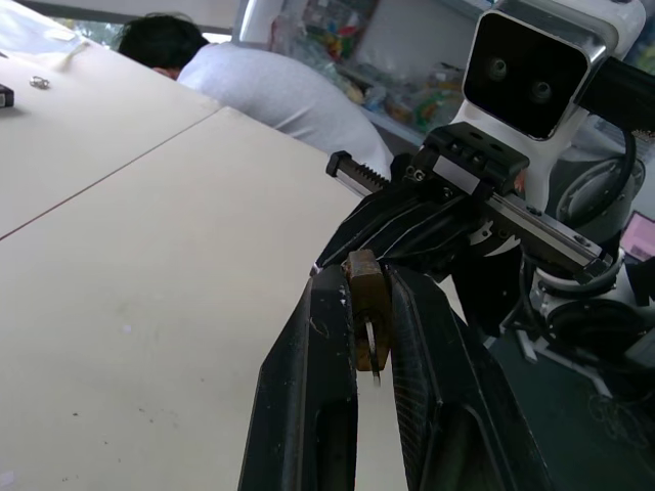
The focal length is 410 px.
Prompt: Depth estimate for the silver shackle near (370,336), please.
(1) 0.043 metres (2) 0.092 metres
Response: 2

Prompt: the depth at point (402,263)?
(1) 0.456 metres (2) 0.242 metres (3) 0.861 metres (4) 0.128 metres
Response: 4

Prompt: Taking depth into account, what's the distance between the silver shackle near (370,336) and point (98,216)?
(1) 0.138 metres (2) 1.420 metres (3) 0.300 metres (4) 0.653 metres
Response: 3

